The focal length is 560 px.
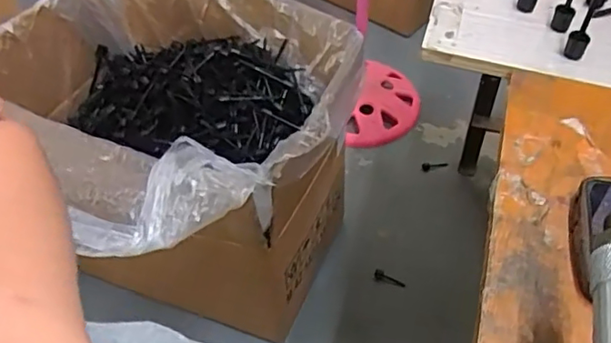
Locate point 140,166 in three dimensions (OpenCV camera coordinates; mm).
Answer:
(-182, -3, 683)

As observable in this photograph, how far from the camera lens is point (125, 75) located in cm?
93.4

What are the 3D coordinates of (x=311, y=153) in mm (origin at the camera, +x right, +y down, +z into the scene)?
(10, -20, 682)

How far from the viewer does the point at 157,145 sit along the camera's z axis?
839 mm

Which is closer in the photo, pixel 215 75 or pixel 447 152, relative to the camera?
pixel 215 75

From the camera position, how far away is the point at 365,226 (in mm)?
1168

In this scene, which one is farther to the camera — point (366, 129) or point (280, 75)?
point (366, 129)

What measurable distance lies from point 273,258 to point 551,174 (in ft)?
1.739

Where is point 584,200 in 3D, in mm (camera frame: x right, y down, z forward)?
(151, 16, 286)

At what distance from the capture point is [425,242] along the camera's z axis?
3.705 feet

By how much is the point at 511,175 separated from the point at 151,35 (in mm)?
871

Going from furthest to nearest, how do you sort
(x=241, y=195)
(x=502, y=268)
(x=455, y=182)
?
(x=455, y=182) → (x=241, y=195) → (x=502, y=268)

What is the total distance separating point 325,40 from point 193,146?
0.297 metres

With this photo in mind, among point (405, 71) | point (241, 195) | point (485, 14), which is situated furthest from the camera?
point (405, 71)

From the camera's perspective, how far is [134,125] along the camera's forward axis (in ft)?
2.885

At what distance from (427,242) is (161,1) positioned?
651 mm

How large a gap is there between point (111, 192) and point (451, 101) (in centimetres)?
96.6

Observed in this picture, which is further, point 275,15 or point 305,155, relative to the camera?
point 275,15

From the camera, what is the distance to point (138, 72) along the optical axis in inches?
35.82

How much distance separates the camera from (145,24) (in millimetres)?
1055

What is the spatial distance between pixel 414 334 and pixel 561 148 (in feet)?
2.404

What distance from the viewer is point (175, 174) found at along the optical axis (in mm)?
629

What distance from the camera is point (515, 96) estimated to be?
35.6 cm
